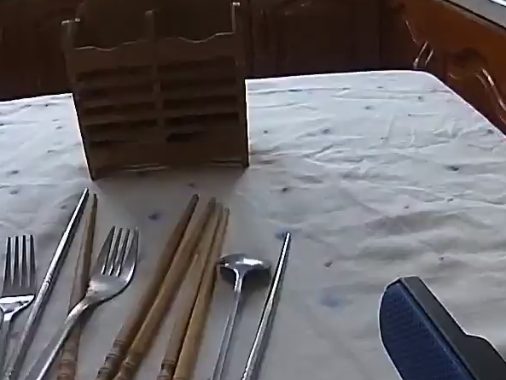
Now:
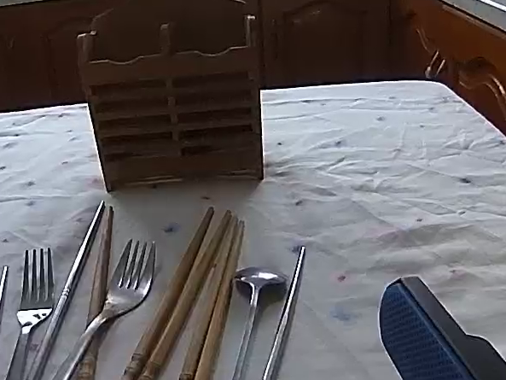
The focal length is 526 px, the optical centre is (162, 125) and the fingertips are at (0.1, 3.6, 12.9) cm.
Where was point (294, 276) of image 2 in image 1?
[279, 261]
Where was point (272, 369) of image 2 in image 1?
[257, 355]
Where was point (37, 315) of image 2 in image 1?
[18, 302]
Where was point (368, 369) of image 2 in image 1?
[356, 355]
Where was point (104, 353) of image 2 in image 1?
[86, 340]
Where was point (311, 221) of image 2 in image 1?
[297, 208]
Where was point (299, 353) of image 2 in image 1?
[285, 339]
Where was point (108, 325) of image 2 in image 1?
[90, 312]
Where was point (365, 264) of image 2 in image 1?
[352, 251]
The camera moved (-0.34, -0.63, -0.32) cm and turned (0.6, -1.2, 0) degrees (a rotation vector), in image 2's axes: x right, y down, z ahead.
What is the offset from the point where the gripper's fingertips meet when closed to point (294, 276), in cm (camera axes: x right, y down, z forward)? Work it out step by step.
In image 1: (279, 261)
Lens distortion: too large to triangulate
Estimated depth ≈ 29.0 cm
Right of the camera ≈ 7.7 cm
Down from the camera ≈ 8.7 cm
Offset = (right, down, depth) - fingertips = (7.7, 8.7, 29.0) - (0.1, 3.6, 12.9) = (7.6, 5.1, 16.1) cm
Would closing now pinch that exact spot? no
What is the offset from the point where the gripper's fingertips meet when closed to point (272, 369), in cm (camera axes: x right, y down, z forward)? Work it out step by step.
In image 1: (257, 355)
Lens distortion: too large to triangulate
Estimated depth ≈ 22.8 cm
Right of the camera ≈ 5.3 cm
Down from the camera ≈ 11.6 cm
Offset = (right, down, depth) - fingertips = (5.3, 11.6, 22.8) - (0.1, 3.6, 12.9) = (5.2, 8.0, 9.9) cm
Would closing now pinch that exact spot? no
